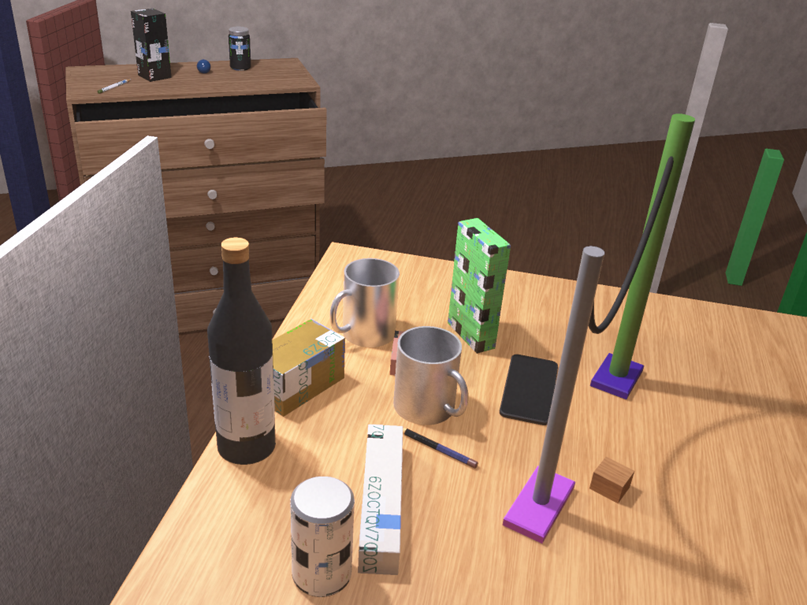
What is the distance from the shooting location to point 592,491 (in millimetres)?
1043

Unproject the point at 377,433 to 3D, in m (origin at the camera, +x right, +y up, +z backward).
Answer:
(-0.033, -0.169, -1.052)

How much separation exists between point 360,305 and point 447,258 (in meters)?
2.127

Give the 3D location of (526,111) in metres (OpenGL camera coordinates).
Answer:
(0.637, 0.993, -4.244)

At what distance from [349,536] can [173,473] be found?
113.0 cm

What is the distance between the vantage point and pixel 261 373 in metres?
0.979

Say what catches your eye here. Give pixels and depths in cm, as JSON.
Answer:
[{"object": "mug", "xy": [368, 302], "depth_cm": 123.0}]

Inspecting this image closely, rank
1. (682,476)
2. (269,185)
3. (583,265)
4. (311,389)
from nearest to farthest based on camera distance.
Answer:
1. (583,265)
2. (682,476)
3. (311,389)
4. (269,185)

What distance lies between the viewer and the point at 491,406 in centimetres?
117.1

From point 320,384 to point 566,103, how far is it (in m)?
3.485

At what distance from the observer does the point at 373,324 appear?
4.109 feet

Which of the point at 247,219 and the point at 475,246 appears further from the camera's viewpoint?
the point at 247,219

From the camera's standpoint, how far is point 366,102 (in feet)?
12.866

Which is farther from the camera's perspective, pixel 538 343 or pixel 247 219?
pixel 247 219

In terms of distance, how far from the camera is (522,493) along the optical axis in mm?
1011

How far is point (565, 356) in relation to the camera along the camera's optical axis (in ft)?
2.887

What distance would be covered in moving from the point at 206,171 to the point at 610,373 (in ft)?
5.007

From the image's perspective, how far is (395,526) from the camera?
3.031 ft
